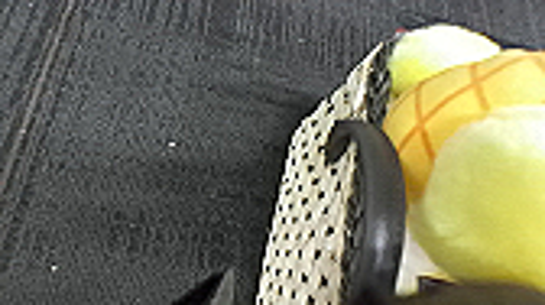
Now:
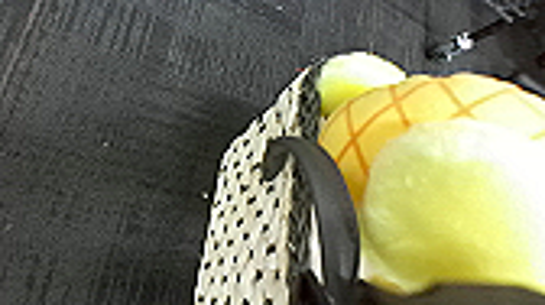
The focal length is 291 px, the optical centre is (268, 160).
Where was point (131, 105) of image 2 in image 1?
[199, 91]
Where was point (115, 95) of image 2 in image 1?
[177, 81]
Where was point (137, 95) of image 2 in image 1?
[205, 78]
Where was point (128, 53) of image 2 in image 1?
[187, 29]
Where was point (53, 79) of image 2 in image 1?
[102, 67]
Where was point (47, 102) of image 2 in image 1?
[96, 96]
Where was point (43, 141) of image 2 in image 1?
[94, 145]
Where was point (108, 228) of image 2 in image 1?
[186, 261]
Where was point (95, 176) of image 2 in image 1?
[163, 188]
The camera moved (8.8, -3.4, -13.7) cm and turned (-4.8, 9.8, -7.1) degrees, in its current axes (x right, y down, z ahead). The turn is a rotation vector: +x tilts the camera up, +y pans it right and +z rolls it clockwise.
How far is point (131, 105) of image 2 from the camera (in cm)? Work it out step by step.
Same point in image 1: (199, 91)
Lens distortion: small
Corrected for the turn = (199, 91) rotated by (4.8, -9.8, 7.1) degrees = (153, 48)
Shift in y = 48 - 105 = -57 px
Pixels from centre = 48 - 160 = -112 px
Depth = (focal length * move down - pixels from centre * move ahead) / shift = (291 * (-3.4) - (-112) * (-13.7)) / (-57) = (-989.4 - 1534.4) / (-57) = -2523.8 / (-57) = 44.3 cm
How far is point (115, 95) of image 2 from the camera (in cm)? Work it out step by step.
Same point in image 1: (177, 81)
Lens distortion: small
Corrected for the turn = (177, 81) rotated by (4.8, -9.8, 7.1) degrees = (129, 32)
Shift in y = 32 - 95 = -63 px
Pixels from centre = 32 - 160 = -128 px
Depth = (focal length * move down - pixels from centre * move ahead) / shift = (291 * (-3.4) - (-128) * (-13.7)) / (-63) = (-989.4 - 1753.6) / (-63) = -2743 / (-63) = 43.5 cm
